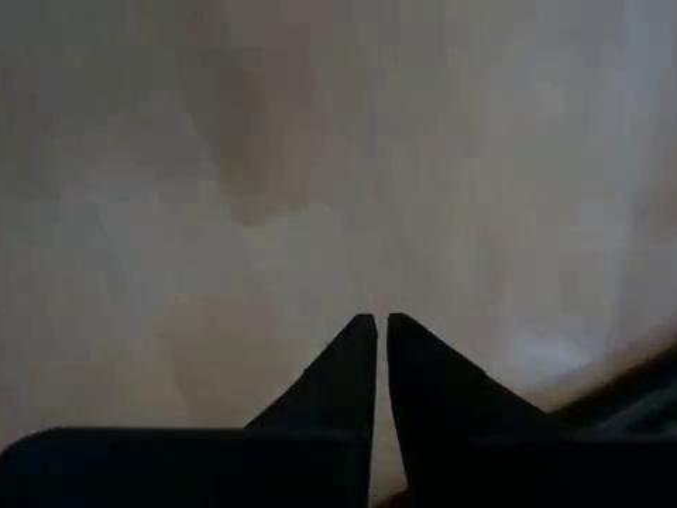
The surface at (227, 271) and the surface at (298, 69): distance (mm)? 65 mm
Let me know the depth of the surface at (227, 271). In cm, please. 14.6 cm
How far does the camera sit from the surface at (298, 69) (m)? 0.126 m
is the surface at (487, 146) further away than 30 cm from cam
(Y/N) N
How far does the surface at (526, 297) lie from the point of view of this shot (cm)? 20.4 cm
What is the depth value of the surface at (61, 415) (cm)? 14.7 cm
